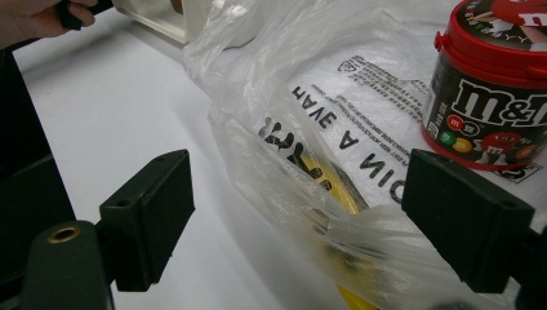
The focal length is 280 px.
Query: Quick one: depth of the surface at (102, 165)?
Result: about 22.9 cm
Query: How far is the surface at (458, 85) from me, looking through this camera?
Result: about 13.7 cm
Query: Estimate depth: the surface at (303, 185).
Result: about 12.8 cm
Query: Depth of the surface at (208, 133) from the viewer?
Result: about 22.9 cm
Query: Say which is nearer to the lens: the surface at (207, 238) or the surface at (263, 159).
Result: the surface at (263, 159)
